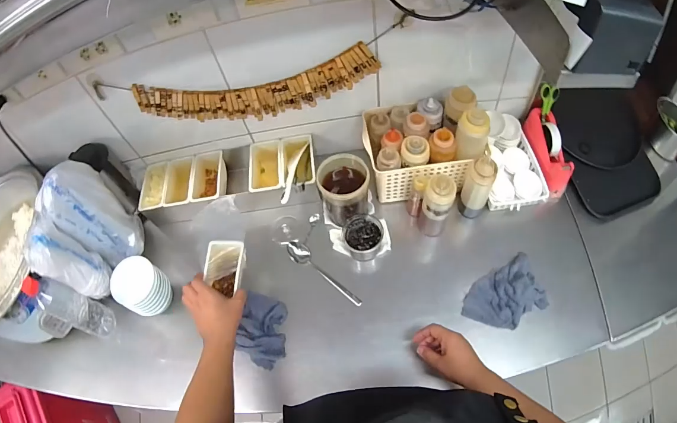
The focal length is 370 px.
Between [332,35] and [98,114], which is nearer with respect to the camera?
[332,35]

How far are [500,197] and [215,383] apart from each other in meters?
0.685

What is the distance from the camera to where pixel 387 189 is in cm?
77.5

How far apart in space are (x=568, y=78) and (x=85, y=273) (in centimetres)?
92.3

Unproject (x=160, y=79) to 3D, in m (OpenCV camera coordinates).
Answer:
(-0.350, -0.264, 0.632)

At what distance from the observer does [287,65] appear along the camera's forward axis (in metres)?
0.653

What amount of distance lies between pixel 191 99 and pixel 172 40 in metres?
0.143

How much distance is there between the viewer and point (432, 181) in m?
0.659

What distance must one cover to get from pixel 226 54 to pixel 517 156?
690mm

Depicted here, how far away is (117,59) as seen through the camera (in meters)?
0.558

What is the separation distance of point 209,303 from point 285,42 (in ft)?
1.579

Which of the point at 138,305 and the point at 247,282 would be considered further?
the point at 247,282

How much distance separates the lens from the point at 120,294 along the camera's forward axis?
64.5 centimetres

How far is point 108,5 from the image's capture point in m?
0.207

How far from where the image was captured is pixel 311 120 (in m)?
0.833

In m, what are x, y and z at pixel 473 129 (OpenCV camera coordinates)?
(0.262, -0.156, 0.658)

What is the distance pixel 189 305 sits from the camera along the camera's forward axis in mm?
597

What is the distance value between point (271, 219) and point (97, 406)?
3.887 ft

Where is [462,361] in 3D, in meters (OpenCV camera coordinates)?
(0.199, 0.234, 0.517)

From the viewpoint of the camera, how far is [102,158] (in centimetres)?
69.7
